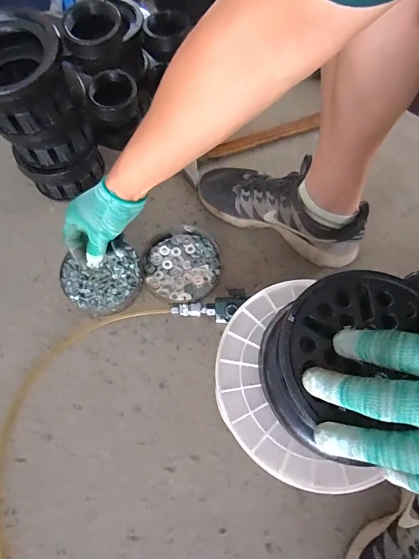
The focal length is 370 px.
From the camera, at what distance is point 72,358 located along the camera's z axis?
57.0 cm

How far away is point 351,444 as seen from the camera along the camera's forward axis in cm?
24.1

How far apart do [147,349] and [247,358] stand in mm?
260

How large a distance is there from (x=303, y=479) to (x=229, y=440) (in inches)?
8.66

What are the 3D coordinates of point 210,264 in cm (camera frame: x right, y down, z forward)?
(-0.1, -2.7, 62.9)

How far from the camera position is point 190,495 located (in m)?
0.514

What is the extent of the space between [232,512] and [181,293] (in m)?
0.316

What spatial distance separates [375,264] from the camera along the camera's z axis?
2.176 feet

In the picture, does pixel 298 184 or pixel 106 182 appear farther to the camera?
pixel 298 184

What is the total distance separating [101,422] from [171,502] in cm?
14.5

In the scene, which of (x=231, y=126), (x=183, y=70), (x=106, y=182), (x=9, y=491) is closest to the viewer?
(x=183, y=70)

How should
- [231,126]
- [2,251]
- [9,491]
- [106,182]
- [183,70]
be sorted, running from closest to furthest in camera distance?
[183,70] → [231,126] → [106,182] → [9,491] → [2,251]

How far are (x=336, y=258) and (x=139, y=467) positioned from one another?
441 mm

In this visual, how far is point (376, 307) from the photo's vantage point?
30.0 centimetres

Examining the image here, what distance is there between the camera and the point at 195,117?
35.8 centimetres

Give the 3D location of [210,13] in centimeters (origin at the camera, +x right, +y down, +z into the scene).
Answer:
(-0.1, -22.8, 30.5)

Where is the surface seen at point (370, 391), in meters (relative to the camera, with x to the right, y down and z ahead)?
(0.096, 0.067, 0.232)

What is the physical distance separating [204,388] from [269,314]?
236 millimetres

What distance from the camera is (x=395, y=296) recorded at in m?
0.303

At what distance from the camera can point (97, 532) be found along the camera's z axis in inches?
19.36

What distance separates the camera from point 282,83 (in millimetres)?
326
